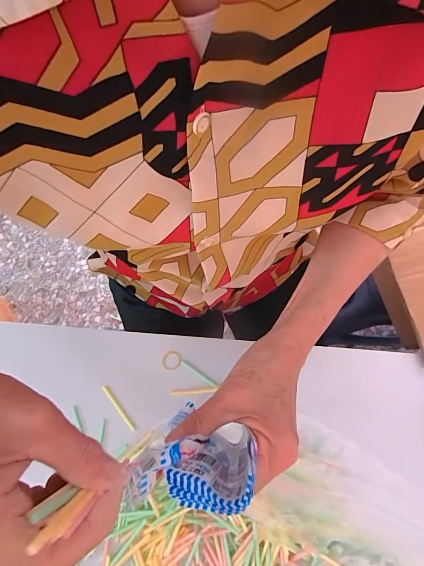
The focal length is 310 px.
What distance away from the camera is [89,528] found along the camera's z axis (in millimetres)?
142

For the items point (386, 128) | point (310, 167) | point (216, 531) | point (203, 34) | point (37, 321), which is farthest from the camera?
point (37, 321)

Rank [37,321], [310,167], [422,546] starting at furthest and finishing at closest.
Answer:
[37,321] > [422,546] > [310,167]

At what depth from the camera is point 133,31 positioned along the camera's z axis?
14.9 centimetres

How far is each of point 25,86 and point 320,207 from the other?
200 millimetres

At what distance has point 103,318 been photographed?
1038mm

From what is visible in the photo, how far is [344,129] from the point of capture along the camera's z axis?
0.617 feet

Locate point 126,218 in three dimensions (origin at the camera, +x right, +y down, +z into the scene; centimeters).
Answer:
(-6.4, -4.9, 23.4)

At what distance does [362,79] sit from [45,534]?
0.26 metres

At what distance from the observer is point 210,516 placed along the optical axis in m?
0.32

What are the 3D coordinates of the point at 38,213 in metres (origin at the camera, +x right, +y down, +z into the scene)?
(-0.128, -0.051, 0.230)

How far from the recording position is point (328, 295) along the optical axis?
26.2cm

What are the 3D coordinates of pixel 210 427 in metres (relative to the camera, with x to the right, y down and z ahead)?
(-0.001, 0.103, 0.221)

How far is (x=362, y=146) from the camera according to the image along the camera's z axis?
0.19 metres

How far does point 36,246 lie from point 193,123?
1.12 meters

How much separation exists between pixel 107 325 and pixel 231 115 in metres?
0.95

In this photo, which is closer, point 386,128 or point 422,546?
point 386,128

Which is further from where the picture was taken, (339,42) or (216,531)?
(216,531)

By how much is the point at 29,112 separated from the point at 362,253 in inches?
10.46

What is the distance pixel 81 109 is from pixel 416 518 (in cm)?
38.9

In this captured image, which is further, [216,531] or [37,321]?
[37,321]

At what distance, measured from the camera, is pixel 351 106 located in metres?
0.18

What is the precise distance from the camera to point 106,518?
15.1cm
